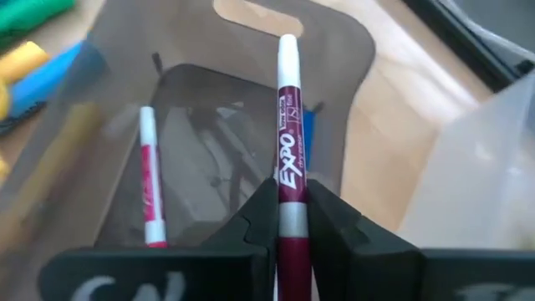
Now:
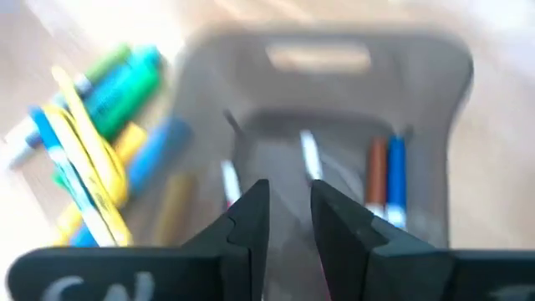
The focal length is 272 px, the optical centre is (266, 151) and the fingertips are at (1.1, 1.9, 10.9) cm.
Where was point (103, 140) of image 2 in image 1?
out of view
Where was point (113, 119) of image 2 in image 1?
[1, 25]
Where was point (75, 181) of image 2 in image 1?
out of view
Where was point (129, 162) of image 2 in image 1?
[14, 80]
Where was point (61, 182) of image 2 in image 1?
out of view
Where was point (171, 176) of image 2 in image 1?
[73, 107]
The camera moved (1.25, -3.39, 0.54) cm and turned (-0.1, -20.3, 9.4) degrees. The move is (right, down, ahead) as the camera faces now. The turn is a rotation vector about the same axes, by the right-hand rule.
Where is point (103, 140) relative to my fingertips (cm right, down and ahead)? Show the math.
Match in image 1: out of view, so can't triangulate
Estimated depth ≈ 20.7 cm
Right of the camera ≈ -12.6 cm
Down from the camera ≈ -0.9 cm
From the fingertips = (right, down, depth) - fingertips = (-12.6, -0.9, 20.7) - (1.1, 1.9, 10.9) = (-13.7, -2.8, 9.8) cm
Is that point where the fingertips would close? no
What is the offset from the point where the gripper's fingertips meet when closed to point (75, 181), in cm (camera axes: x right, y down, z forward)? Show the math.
Match in image 1: out of view, so can't triangulate
Estimated depth ≈ 19.4 cm
Right of the camera ≈ -13.8 cm
Down from the camera ≈ 2.1 cm
From the fingertips = (right, down, depth) - fingertips = (-13.8, 2.1, 19.4) - (1.1, 1.9, 10.9) = (-14.9, 0.2, 8.5) cm
Is that point where the fingertips would close? no
